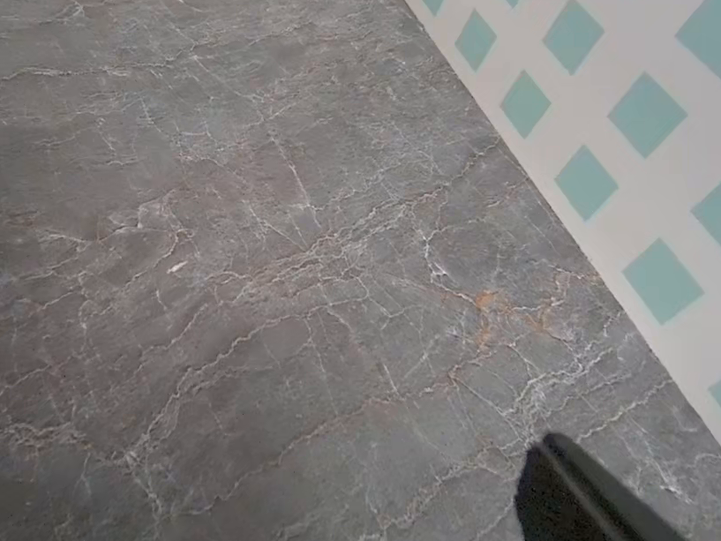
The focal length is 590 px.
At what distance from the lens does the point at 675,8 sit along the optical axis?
312 mm

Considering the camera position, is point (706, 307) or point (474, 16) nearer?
point (706, 307)

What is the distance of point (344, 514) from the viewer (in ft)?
0.656

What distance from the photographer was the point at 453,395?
0.242m

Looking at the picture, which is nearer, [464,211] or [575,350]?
[575,350]

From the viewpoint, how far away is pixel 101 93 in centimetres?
25.1

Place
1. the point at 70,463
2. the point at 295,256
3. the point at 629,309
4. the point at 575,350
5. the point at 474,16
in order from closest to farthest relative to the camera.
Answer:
the point at 70,463
the point at 295,256
the point at 575,350
the point at 629,309
the point at 474,16

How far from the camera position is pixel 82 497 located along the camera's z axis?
0.552 ft

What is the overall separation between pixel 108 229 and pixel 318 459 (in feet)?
0.350

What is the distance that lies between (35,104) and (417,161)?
188 mm

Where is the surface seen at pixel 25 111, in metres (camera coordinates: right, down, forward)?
(-0.145, -0.063, 0.228)

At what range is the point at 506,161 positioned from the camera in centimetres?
34.3

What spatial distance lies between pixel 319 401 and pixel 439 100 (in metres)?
0.203

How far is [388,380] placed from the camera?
23.3 cm

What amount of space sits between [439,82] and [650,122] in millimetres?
109

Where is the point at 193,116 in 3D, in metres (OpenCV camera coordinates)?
(-0.079, -0.068, 0.266)

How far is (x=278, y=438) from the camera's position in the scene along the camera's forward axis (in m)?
0.203

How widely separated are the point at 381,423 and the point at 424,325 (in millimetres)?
47

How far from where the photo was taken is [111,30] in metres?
0.277

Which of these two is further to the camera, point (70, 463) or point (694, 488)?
point (694, 488)

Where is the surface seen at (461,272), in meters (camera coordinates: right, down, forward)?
(0.041, -0.002, 0.279)

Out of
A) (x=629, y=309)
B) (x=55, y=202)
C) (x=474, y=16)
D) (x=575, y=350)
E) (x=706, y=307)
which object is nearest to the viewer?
(x=55, y=202)
